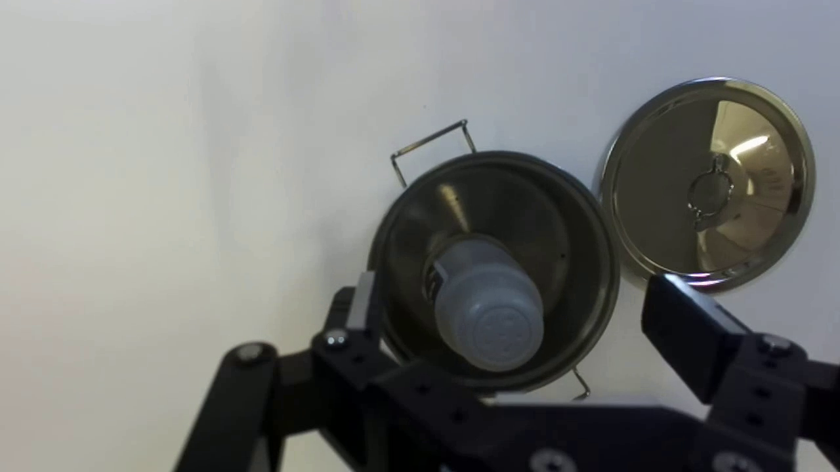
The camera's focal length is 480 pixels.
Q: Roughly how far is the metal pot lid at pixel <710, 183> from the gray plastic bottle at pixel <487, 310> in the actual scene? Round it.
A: about 5 inches
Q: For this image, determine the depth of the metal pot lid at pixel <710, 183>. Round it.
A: about 9 inches
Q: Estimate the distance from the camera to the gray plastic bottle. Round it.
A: about 6 inches
